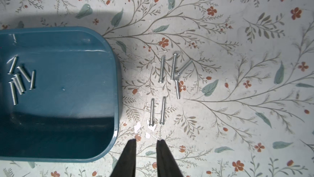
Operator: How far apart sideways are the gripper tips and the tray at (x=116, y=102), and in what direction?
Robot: left by 4.1 centimeters
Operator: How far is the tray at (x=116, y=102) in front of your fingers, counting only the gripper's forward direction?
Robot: 6.1 centimeters
